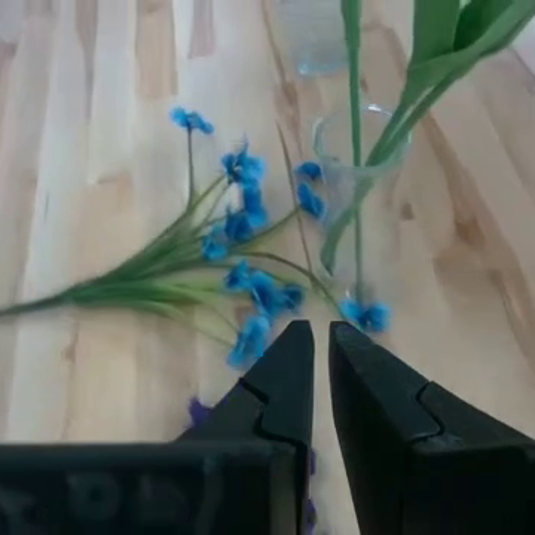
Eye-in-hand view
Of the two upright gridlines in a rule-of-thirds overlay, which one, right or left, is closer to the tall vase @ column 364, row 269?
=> right
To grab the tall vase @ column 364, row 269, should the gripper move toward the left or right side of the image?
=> right
